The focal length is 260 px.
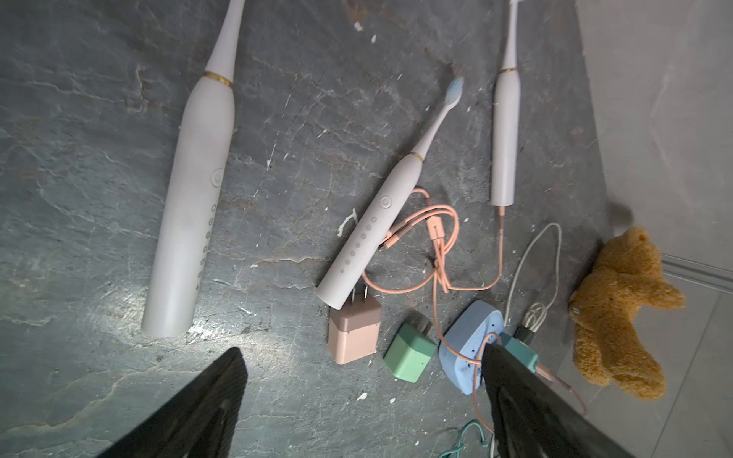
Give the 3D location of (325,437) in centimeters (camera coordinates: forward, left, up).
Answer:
(26.0, 4.1, -20.8)

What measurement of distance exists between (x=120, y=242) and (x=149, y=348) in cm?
6.7

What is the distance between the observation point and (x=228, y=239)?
172 mm

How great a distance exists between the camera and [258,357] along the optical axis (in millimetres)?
202

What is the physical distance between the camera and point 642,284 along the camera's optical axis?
1.553 ft

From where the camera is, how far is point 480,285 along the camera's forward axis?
13.92 inches

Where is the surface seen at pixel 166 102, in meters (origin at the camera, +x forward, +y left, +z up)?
(0.139, 0.109, 0.060)

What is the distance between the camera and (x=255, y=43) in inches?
6.09

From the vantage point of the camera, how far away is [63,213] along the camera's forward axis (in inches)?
5.06

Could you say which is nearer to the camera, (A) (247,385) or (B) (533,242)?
(A) (247,385)

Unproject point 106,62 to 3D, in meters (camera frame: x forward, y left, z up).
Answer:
(0.125, 0.127, 0.071)

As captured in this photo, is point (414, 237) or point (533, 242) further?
point (533, 242)

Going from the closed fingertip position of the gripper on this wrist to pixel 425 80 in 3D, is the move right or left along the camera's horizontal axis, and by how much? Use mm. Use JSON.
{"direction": "right", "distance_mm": 52}

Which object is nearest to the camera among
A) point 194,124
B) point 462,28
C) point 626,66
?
point 194,124

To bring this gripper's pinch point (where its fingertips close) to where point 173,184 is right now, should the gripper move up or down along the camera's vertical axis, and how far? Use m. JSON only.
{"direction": "up", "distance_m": 0.068}

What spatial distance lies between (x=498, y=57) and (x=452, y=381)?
0.370 m

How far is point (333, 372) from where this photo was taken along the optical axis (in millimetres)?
247

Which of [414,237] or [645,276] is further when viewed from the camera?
[645,276]

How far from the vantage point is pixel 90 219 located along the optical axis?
0.134 metres

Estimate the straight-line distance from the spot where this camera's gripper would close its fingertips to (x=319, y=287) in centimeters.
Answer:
11.5

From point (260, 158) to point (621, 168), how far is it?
25.89 inches

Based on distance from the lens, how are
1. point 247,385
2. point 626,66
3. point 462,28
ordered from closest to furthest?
point 247,385
point 462,28
point 626,66

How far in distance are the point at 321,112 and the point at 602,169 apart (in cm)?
58.1

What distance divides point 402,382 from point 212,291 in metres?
0.243

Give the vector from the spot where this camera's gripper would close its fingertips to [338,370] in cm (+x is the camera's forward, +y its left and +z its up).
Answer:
(15.4, 2.7, -8.8)

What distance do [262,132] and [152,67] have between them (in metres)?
0.060

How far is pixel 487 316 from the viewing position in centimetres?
32.4
